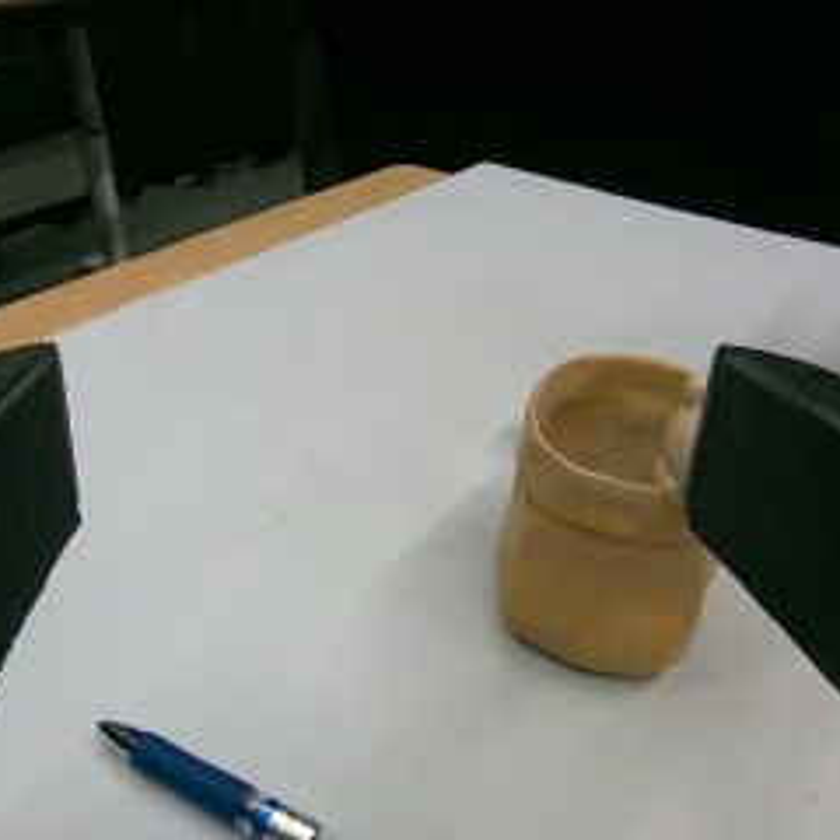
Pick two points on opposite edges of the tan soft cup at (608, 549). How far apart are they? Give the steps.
Real size: about 10.9 cm
Edges: (584, 671), (646, 358)
Size in pixels = sqrt((646 - 584)^2 + (671 - 358)^2) = 319 px
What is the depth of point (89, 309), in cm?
50.8
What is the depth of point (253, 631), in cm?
27.1
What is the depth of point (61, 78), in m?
2.058
